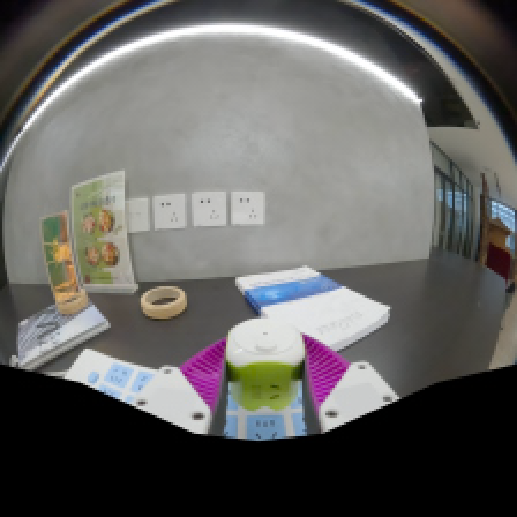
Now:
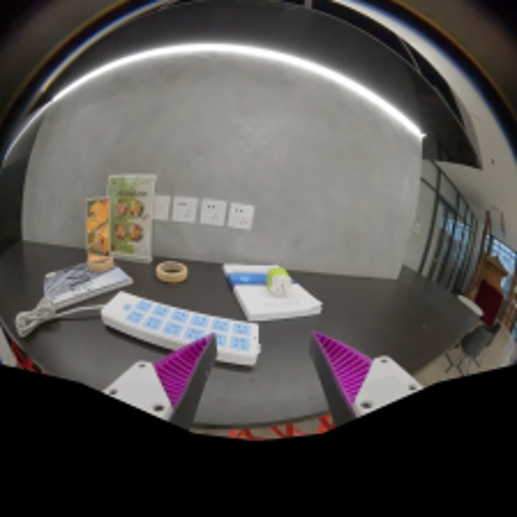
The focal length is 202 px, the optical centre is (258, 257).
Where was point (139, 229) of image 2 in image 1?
[113, 249]
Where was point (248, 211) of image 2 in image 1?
[256, 199]
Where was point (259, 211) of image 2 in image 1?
[272, 198]
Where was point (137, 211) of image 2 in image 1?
[107, 224]
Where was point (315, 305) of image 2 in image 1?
[382, 313]
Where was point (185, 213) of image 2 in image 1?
[171, 216]
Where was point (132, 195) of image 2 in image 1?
[99, 204]
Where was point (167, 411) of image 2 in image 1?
on the gripper
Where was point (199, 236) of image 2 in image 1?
[196, 245]
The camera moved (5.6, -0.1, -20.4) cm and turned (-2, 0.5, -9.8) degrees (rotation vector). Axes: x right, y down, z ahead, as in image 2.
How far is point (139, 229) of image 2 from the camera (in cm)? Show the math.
Same point in image 1: (113, 249)
Lens distortion: too large to triangulate
Depth by eye ≈ 61.2 cm
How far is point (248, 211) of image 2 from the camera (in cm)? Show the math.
Same point in image 1: (256, 199)
Lens distortion: small
Without the rotation = (256, 199) rotated by (2, -0.5, 9.8) degrees = (265, 192)
Parallax in y = 192 − 211 = -19 px
Pixels from centre = 192 − 257 = -65 px
Depth = (focal length × move down − pixels from centre × move ahead) / parallax = (202 × (-0.1) − (-65) × (-20.4)) / (-19) = (-20.2 − 1326) / (-19) = -1346.2 / (-19) = 70.9 cm
